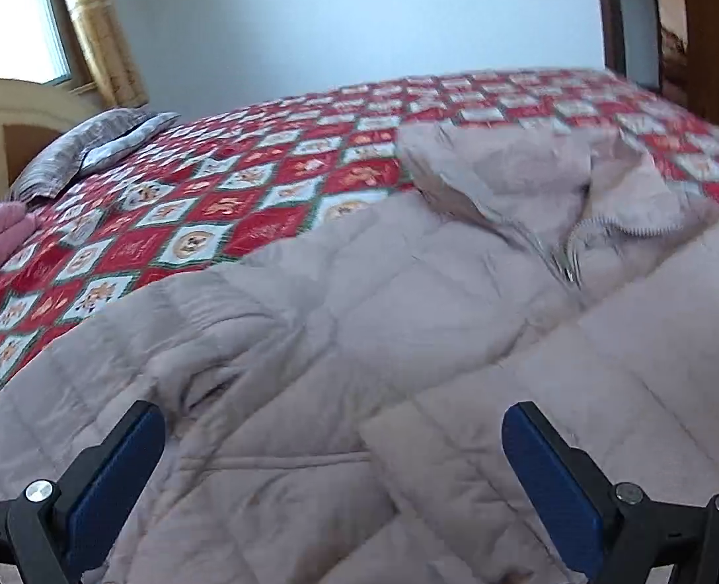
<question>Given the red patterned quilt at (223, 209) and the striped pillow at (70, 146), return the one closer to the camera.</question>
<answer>the red patterned quilt</answer>
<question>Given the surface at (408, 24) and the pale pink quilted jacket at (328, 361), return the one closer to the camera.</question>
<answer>the pale pink quilted jacket at (328, 361)</answer>
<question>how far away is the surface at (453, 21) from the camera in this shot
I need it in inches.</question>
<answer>68.3 inches</answer>
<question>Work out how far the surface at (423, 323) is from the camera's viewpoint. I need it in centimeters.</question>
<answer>23.9 centimeters</answer>
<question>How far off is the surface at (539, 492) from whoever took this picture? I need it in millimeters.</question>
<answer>84 millimeters</answer>
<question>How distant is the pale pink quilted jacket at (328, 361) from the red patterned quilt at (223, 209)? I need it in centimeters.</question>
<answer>37.7 centimeters</answer>
